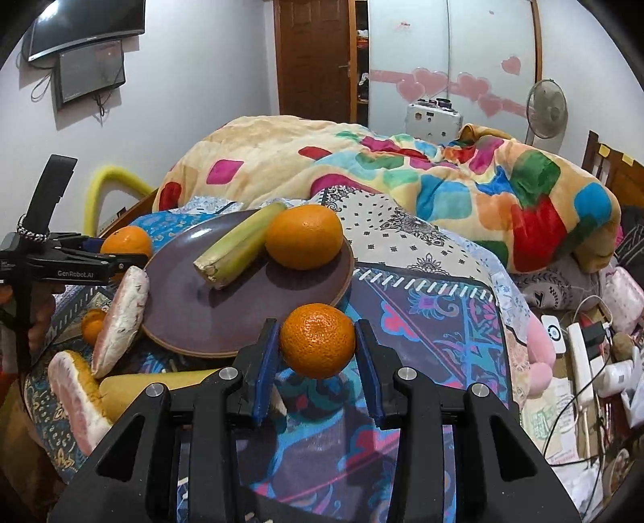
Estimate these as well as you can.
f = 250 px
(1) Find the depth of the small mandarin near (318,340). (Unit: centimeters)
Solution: The camera is 10.5 centimeters from the small mandarin near (318,340).
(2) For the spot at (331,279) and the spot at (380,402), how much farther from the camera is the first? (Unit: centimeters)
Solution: I'd say 12.2 centimeters.
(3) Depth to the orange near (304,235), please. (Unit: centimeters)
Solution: About 18.0 centimeters.
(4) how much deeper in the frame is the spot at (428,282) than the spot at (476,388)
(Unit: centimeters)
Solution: Roughly 14.1 centimeters.
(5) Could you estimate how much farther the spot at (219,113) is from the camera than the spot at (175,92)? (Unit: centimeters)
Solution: Estimated 48.2 centimeters.
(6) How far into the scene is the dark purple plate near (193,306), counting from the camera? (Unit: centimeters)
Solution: It's about 18.3 centimeters away.
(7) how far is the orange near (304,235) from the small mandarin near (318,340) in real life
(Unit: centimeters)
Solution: Around 9.3 centimeters, point to point.
